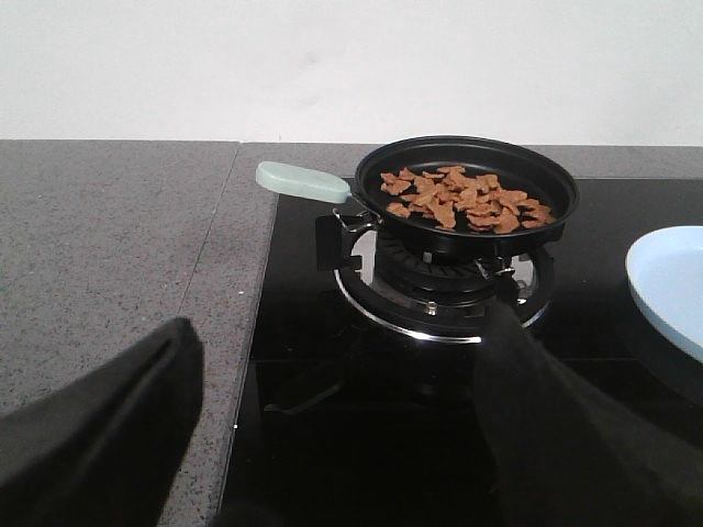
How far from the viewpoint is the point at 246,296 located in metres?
0.426

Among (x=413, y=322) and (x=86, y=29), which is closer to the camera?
(x=413, y=322)

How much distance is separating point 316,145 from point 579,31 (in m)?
0.326

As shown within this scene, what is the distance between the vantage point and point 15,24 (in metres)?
0.587

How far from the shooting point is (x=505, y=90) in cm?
64.5

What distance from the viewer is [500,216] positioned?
389 mm

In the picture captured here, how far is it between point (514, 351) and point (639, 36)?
0.639 metres

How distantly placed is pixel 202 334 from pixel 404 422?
0.522 feet

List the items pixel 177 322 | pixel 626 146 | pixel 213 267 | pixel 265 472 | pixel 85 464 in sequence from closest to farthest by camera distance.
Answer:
pixel 85 464
pixel 177 322
pixel 265 472
pixel 213 267
pixel 626 146

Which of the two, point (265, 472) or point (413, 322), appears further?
point (413, 322)

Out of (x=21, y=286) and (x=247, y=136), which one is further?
(x=247, y=136)

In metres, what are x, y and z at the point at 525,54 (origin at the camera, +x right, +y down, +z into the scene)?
(0.198, -0.212, 0.621)

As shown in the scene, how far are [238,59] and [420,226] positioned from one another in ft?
1.233

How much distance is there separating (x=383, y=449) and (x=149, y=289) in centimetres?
23.1

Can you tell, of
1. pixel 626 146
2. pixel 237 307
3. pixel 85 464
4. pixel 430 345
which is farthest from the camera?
pixel 626 146

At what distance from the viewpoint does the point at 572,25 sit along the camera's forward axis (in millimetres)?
604

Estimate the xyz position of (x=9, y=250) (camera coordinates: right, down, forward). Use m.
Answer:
(-0.297, 0.010, 0.470)

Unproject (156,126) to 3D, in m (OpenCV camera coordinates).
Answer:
(-0.238, -0.137, 0.659)

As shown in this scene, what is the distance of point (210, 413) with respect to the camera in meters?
0.334

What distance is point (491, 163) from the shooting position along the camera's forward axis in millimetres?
462

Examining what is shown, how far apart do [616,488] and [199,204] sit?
1.681 feet

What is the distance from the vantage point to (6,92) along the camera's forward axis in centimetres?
62.9

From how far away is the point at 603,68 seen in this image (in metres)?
0.633
